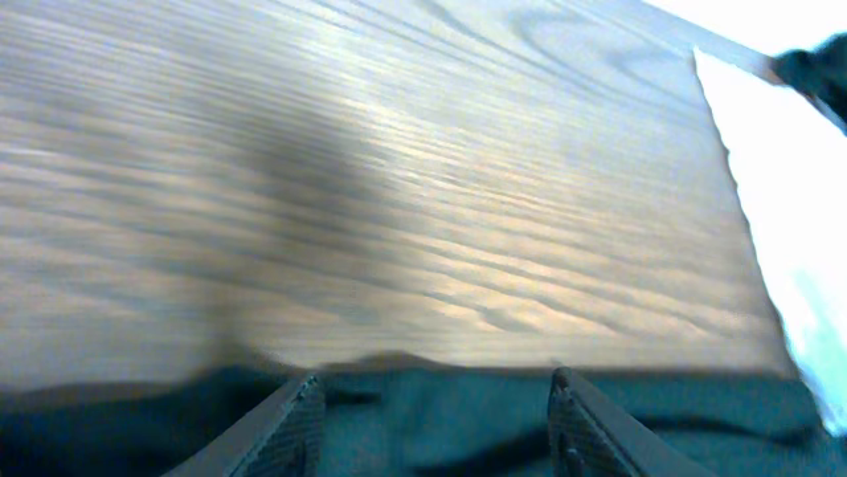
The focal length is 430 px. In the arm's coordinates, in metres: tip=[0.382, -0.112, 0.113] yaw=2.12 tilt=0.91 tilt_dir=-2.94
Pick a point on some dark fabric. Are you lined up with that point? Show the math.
Dark fabric: at (418, 423)
Spot straight below the gripper: (318, 401)
Gap right in the picture ≈ 0.048 m
Gap up in the picture ≈ -0.010 m
Picture right, in the arm's axes = (cos(yaw), sin(yaw)) = (cos(2.12), sin(2.12)) = (-0.522, 0.853)
Picture up, in the arm's axes = (-sin(yaw), cos(yaw)) = (-0.853, -0.522)
Move = gap right × picture right + gap up × picture up = 0.048 × (-0.522, 0.853) + (-0.010) × (-0.853, -0.522) = (-0.017, 0.046) m
New position = tip + move = (0.382, -0.112) + (-0.017, 0.046) = (0.365, -0.066) m
Length of the move = √((-0.017)² + 0.046²) = 0.049 m
Lined up (within 0.02 m)? 0.049 ≥ 0.02, so no
